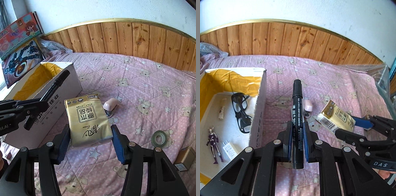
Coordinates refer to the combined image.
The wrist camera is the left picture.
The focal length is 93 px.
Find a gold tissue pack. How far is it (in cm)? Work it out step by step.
Position in the image: (88, 119)
Edges: (68, 124), (107, 117)
Size in the image = √((107 − 68)² + (124 − 117)²) = 40 px
True size ≈ 5.0 cm
Depth = focal length × true size ÷ size in the image = 93 × 5.0 ÷ 40 = 11.6 cm
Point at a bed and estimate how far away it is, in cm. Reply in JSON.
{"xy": [158, 96], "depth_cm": 26.3}
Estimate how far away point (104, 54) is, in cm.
51.9
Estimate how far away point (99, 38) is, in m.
0.481
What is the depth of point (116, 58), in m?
0.467
